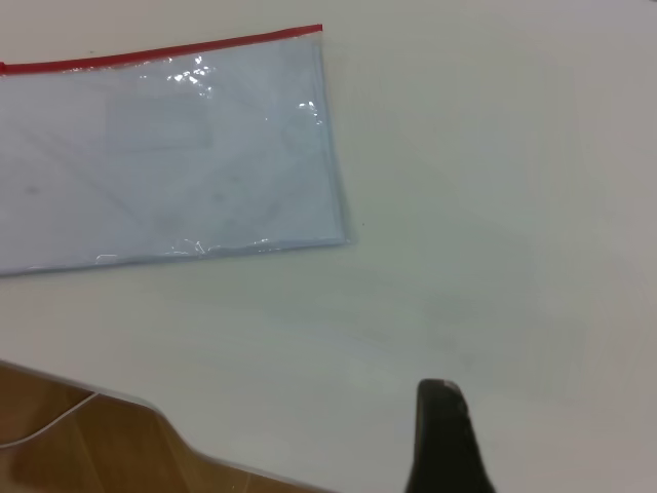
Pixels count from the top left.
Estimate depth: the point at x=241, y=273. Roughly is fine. 506 mm or so.
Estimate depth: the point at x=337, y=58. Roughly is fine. 616 mm or so.
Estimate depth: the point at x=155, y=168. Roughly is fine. 549 mm or so.
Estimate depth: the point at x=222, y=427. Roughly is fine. 449 mm or so.
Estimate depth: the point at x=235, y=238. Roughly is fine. 520 mm or so.
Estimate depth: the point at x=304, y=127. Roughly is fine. 575 mm or so.
